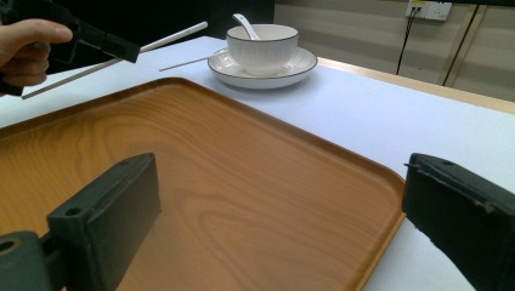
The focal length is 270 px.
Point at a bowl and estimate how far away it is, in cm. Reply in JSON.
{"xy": [261, 55], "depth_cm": 38.6}
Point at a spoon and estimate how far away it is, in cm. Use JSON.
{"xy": [241, 18], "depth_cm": 45.0}
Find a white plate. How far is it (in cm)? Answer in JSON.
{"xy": [267, 81], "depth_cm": 37.7}
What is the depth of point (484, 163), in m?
0.27
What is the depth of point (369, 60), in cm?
150.8
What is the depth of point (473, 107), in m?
0.36
